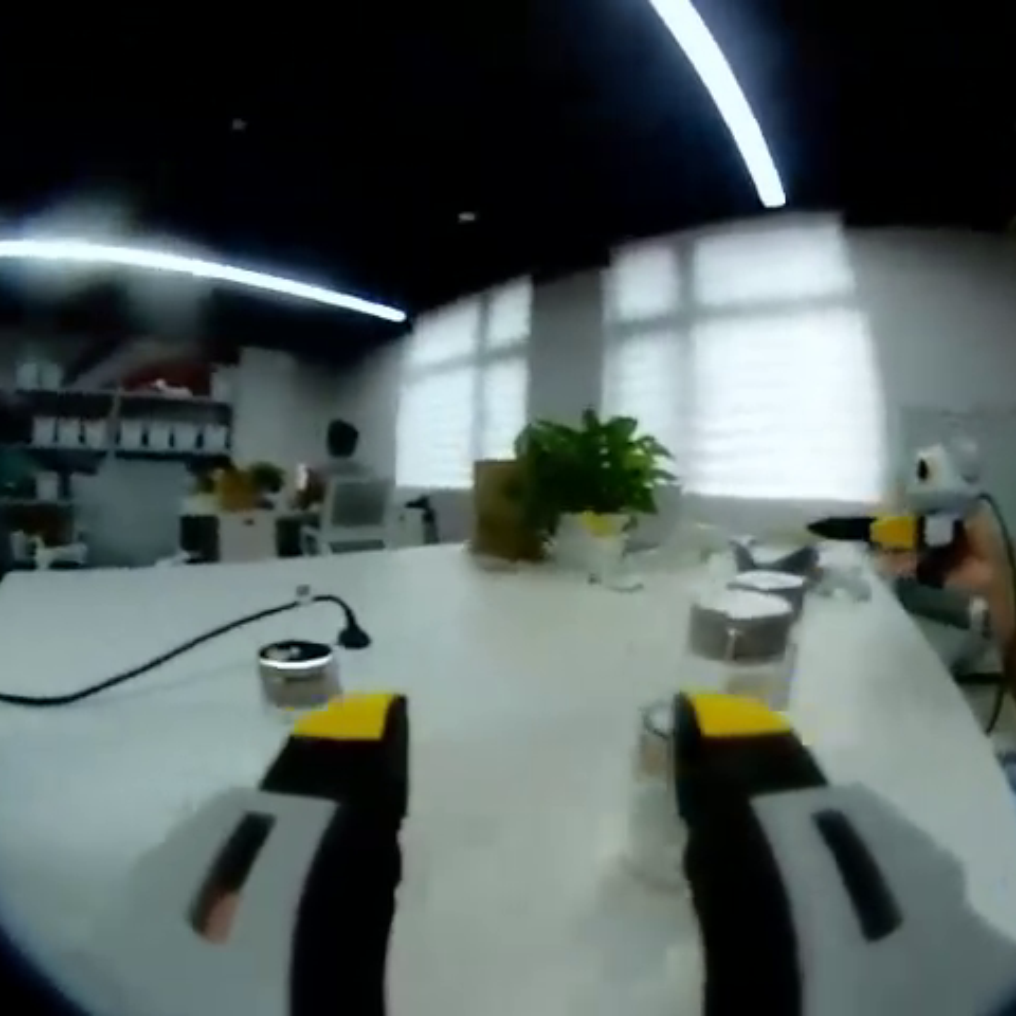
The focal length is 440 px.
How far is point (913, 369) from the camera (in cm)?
164.7
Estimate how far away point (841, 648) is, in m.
0.417
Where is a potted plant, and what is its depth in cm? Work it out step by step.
Pixel: (595, 475)
Endpoints: (527, 524), (637, 428)
Size in pixels = sqrt((637 - 527)**2 + (524 - 428)**2) = 146 px
Actual size ~ 33.5 cm
Depth = focal length * actual size / size in pixels = 440 * 33.5 / 146 = 101.0 cm
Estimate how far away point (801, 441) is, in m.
2.073
